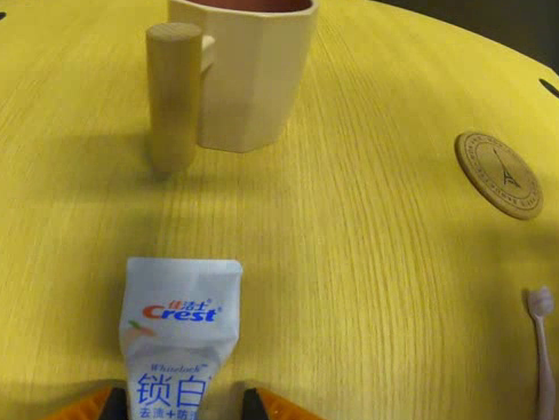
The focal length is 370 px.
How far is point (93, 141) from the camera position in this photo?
0.205 meters

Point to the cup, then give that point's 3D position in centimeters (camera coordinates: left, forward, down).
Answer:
[247,57], at (1.1, 15.7, -8.0)

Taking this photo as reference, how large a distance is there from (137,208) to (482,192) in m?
0.244

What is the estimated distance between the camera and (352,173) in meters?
0.231

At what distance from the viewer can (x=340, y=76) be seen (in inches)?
11.74

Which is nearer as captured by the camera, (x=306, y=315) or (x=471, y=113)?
(x=306, y=315)

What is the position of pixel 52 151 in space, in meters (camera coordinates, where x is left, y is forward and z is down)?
(0.138, 0.194, -0.046)

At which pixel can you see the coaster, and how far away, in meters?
[498, 175], 0.270 meters

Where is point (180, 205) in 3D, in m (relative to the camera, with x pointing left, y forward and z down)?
(0.053, 0.190, -0.003)

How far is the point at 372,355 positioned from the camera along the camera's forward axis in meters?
0.165

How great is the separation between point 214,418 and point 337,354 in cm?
6.7

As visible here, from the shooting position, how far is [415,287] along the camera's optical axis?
19.3 centimetres

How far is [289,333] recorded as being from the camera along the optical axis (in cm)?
16.3

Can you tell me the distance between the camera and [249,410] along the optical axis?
12.3cm

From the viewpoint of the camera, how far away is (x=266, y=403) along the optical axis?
124 millimetres

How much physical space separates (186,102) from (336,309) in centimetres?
12.9

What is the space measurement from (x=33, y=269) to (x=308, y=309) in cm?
13.9

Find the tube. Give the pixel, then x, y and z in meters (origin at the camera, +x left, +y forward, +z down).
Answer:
(173, 395), at (0.035, 0.111, 0.075)

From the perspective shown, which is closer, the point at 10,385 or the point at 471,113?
the point at 10,385

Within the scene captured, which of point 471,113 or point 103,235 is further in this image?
point 471,113
